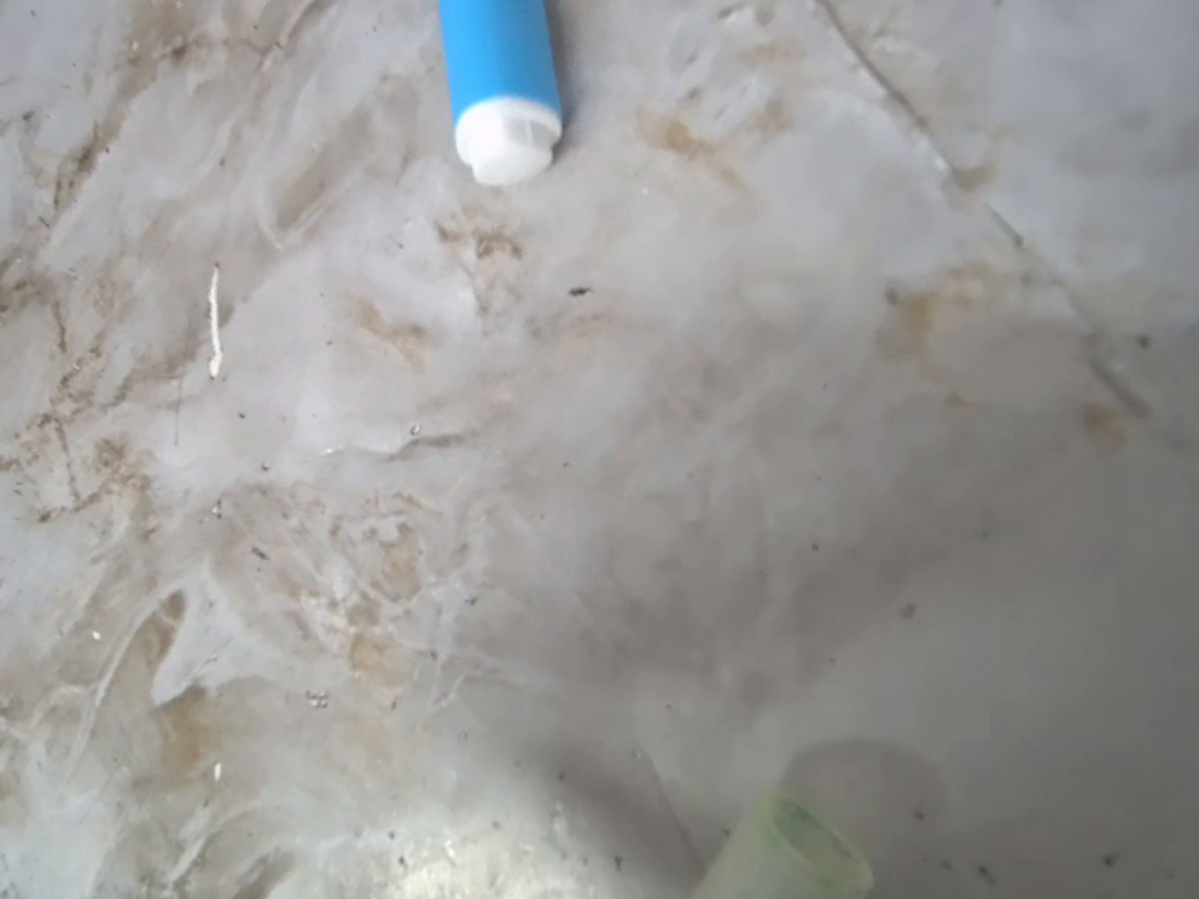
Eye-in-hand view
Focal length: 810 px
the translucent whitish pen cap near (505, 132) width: 14 millimetres
